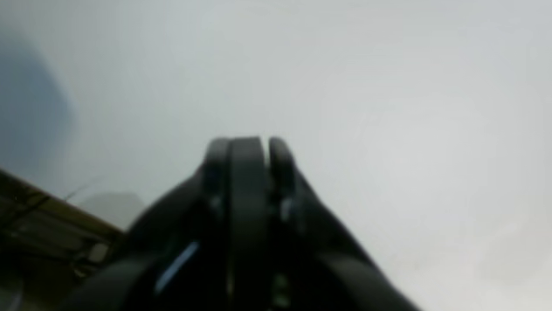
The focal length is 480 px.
how far away is the surface at column 479, row 211 from the camera in this shot
Report lengths in m.

roughly 0.183 metres

Guess how far the surface at column 210, row 136 is from the lens. Report lengths in m.

roughly 0.176 metres

Estimate the distance from the camera to the surface at column 36, row 36. Report lengths in m.

roughly 0.175 metres

distance camera the surface at column 329, row 148
Report lengths in m.

roughly 0.180 metres

What depth does the camera see the surface at column 429, row 130 at? Report lengths in m.

roughly 0.185 metres

